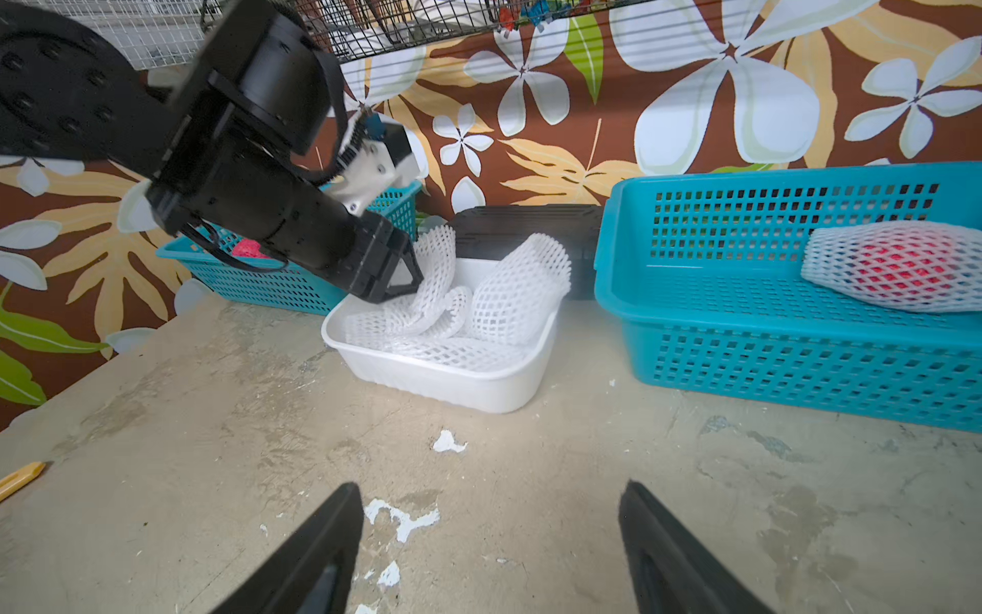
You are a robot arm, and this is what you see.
| distance, fingertips to the white plastic tray at (496, 391) | 19 cm |
